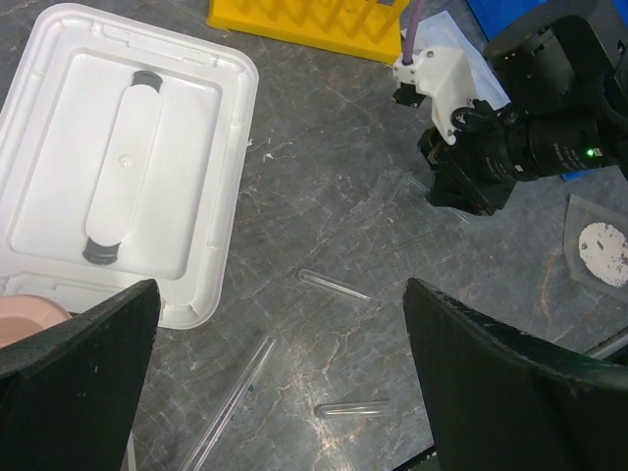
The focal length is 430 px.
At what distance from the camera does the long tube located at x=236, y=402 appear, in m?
About 0.370 m
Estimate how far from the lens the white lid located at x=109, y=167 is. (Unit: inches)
About 15.1 in
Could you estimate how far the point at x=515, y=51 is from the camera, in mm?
About 278 mm
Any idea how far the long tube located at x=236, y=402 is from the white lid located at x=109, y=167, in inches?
About 9.7 in
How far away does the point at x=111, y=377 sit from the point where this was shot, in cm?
About 10.4 cm
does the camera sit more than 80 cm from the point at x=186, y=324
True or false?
False
